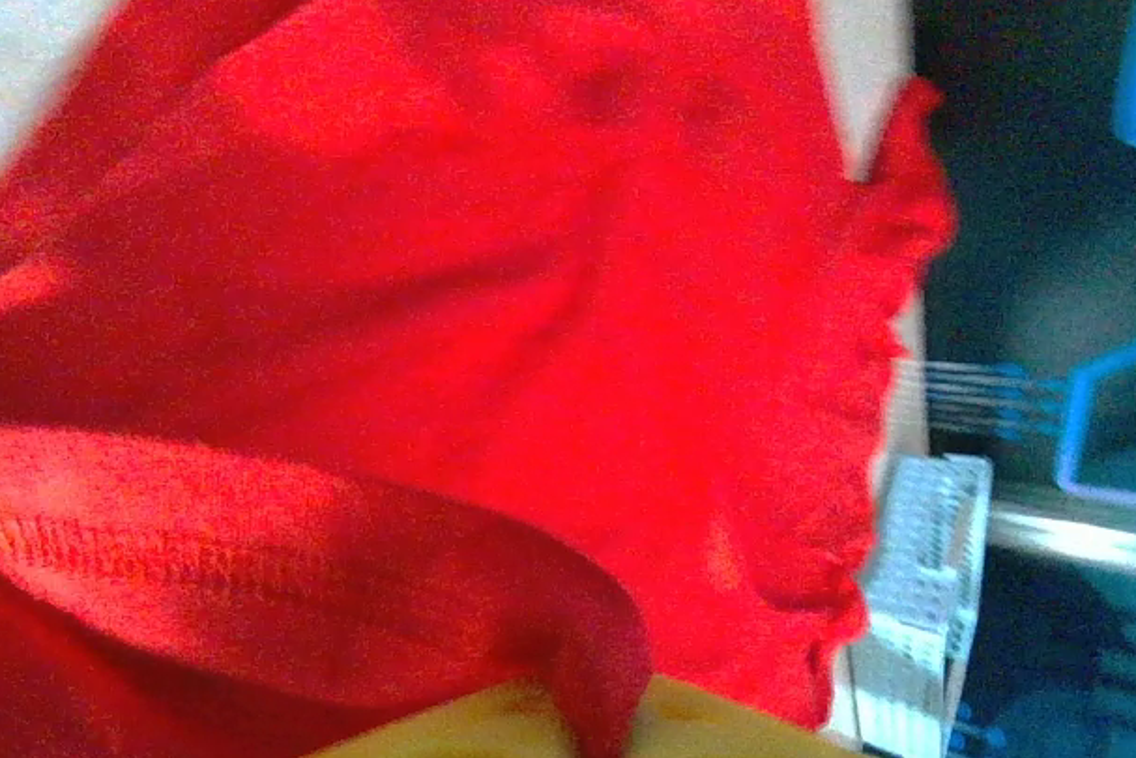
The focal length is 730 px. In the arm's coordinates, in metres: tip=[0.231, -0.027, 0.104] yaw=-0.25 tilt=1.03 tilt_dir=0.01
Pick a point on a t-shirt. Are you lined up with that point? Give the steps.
T-shirt: pixel (474, 289)
Going straight down, the gripper lands at: (199, 550)
Gap right in the picture ≈ 0.080 m
Gap up in the picture ≈ 0.046 m
Picture right, in the arm's axes = (cos(yaw), sin(yaw)) = (cos(-0.25), sin(-0.25)) = (0.969, -0.247)
Picture up, in the arm's axes = (-sin(yaw), cos(yaw)) = (0.247, 0.969)
Move = gap right * picture right + gap up * picture up = 0.080 * (0.969, -0.247) + 0.046 * (0.247, 0.969) = (0.089, 0.025) m
New position = tip + move = (0.231, -0.027) + (0.089, 0.025) = (0.320, -0.002) m
Distance to move = sqrt(0.089^2 + 0.025^2) = 0.092 m
Lined up (within 0.02 m)? 0.092 >= 0.02, so no
